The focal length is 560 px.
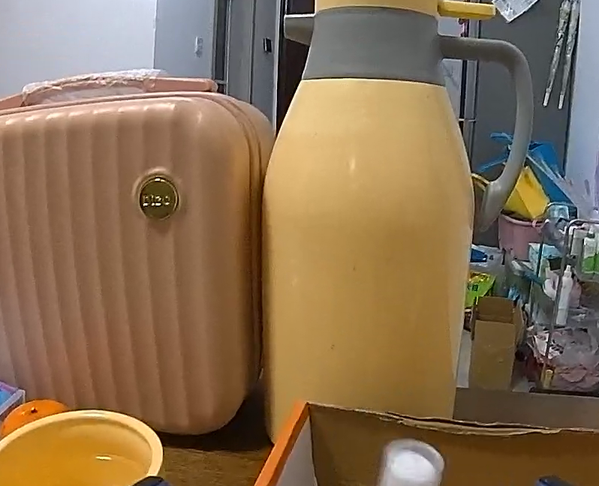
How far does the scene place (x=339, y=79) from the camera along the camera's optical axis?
1.056 feet

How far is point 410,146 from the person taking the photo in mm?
318

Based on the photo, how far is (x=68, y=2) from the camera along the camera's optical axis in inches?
97.03

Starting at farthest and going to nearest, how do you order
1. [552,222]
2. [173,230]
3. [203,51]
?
[203,51], [552,222], [173,230]

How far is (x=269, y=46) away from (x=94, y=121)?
4267mm

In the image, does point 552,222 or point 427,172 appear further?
point 552,222

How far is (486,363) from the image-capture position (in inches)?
75.54

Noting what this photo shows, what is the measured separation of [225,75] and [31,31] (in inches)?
61.51

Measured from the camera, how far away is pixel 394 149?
31.7cm

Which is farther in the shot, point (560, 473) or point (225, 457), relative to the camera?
point (225, 457)

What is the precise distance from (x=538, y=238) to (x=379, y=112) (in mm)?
2068

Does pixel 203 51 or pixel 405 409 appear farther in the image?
pixel 203 51

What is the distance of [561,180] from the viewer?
2139mm

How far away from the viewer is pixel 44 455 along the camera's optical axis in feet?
0.86

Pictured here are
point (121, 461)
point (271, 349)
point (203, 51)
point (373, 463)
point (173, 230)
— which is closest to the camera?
point (121, 461)

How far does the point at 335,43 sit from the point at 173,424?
0.879ft

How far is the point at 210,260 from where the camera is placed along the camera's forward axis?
0.33 m

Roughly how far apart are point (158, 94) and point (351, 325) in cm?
19.1

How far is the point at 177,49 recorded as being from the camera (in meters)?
2.74

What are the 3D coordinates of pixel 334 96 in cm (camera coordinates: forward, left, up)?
(32.2, -1.9, 8.7)

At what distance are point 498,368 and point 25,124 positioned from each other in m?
1.89

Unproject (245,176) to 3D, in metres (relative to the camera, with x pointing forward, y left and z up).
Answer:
(0.342, 0.033, 0.041)

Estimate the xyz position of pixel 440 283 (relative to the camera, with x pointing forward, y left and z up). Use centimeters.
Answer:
(34.1, -8.7, -2.4)
